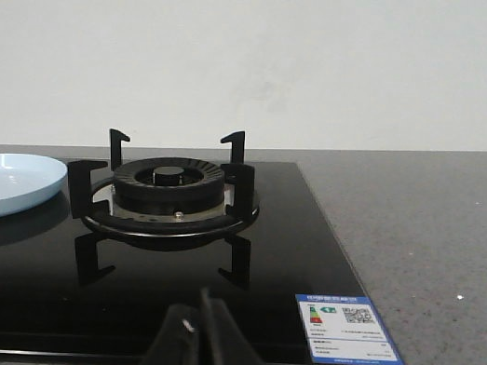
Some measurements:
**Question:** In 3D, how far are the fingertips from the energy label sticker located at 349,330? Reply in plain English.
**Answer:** Distance from the fingertips to the energy label sticker located at 349,330: 174 mm.

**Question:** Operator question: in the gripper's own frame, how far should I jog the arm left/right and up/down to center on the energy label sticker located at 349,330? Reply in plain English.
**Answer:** Go 88 mm to the right and 84 mm down.

